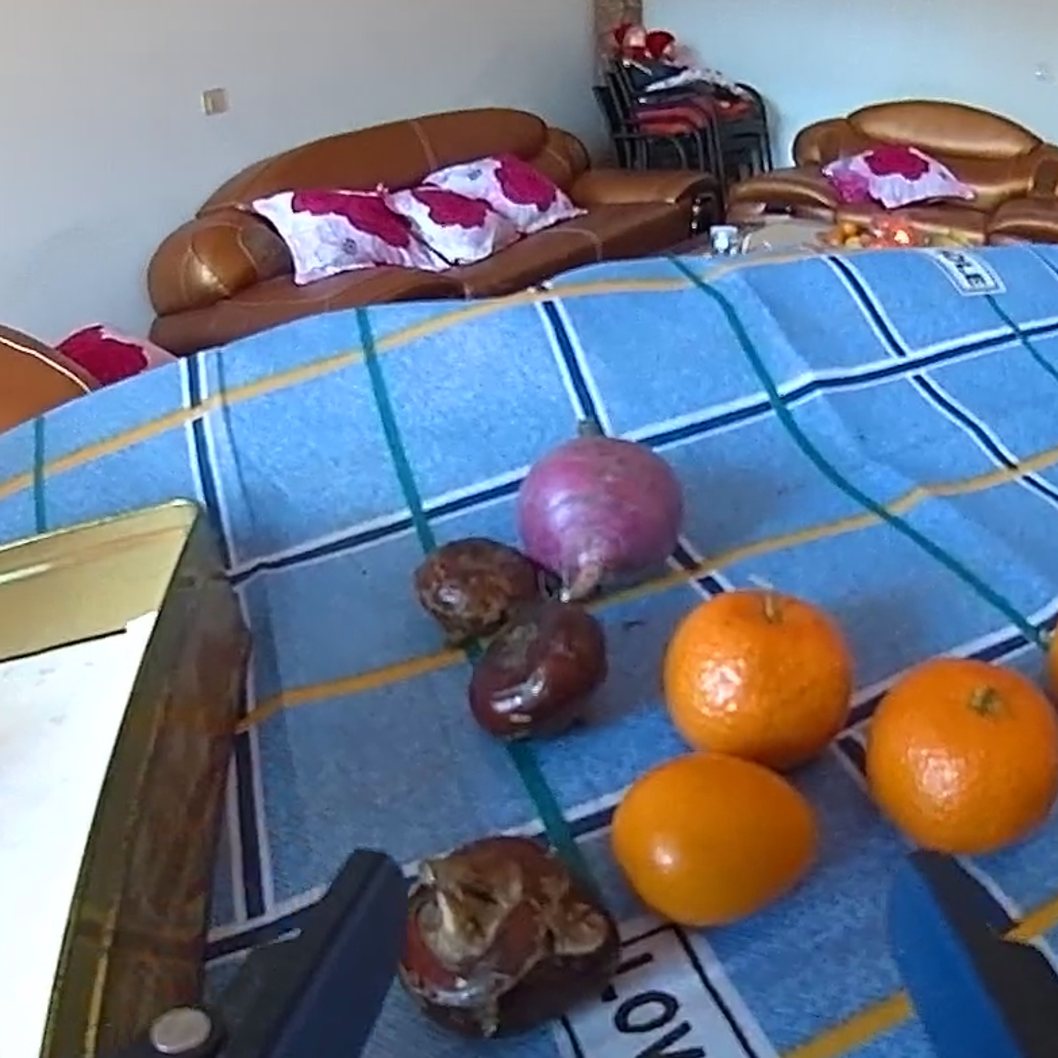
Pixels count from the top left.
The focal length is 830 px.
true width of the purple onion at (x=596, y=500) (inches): 2.0
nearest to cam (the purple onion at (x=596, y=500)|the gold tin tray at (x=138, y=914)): gold tin tray
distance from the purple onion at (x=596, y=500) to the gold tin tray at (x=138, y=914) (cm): 16.7
